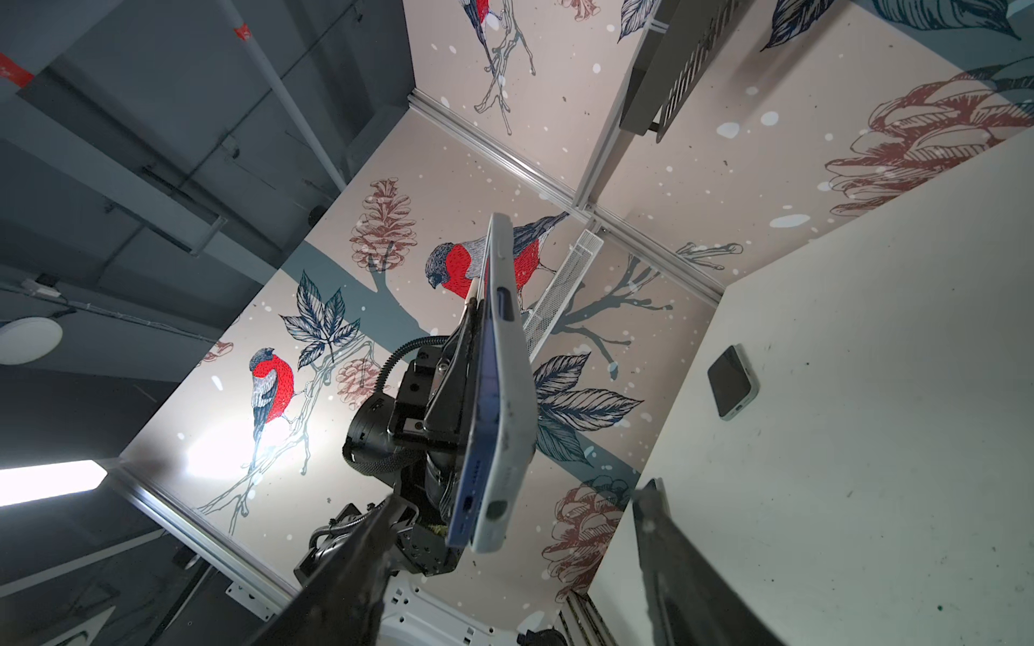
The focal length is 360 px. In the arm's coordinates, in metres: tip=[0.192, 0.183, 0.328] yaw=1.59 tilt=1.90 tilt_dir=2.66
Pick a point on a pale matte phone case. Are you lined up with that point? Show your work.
Pale matte phone case: pixel (507, 392)
Going straight down, the gripper lands: below the picture
Gap right in the picture ≈ 0.025 m
Gap up in the picture ≈ 0.004 m
Picture right, in the arm's axes = (cos(yaw), sin(yaw)) = (cos(1.59), sin(1.59)) = (-0.019, 1.000)
Picture up, in the arm's axes = (-sin(yaw), cos(yaw)) = (-1.000, -0.019)
Move = gap right * picture right + gap up * picture up = 0.025 * (-0.019, 1.000) + 0.004 * (-1.000, -0.019) = (-0.004, 0.025) m
Target = tip + move = (0.192, 0.183) + (-0.004, 0.025) = (0.188, 0.208) m
Distance to move = sqrt((-0.004)^2 + 0.025^2) = 0.025 m
Lined up (within 0.02 m)? 0.025 >= 0.02, so no
